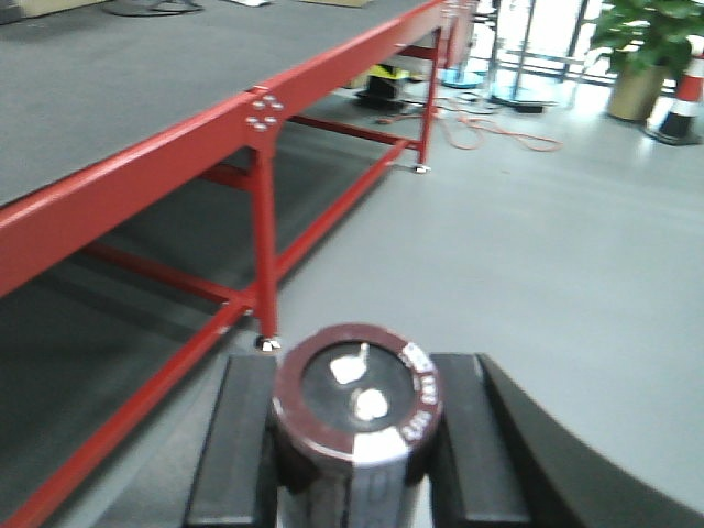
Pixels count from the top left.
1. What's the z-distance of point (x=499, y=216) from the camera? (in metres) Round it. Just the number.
2.21
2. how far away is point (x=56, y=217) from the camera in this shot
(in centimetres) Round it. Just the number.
73
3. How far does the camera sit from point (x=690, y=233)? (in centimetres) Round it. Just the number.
209
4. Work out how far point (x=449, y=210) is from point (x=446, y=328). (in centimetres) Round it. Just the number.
71
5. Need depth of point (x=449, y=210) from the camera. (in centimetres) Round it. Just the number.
226
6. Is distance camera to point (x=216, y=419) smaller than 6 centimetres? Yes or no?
No.
